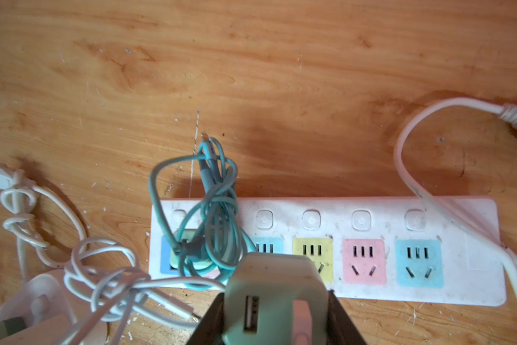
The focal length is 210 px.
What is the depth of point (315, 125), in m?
0.22
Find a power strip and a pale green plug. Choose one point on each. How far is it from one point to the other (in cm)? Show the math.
Power strip: pixel (385, 250), depth: about 17.4 cm
Pale green plug: pixel (273, 278), depth: about 8.2 cm
Gap in the image plane: about 9.4 cm
Depth gap = 17.4 - 8.2 = 9.2 cm
Distance = sqrt(gap in the image plane^2 + depth gap^2) = sqrt(9.4^2 + 9.2^2) = 13.2 cm
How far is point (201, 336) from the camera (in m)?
0.07
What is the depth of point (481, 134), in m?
0.20
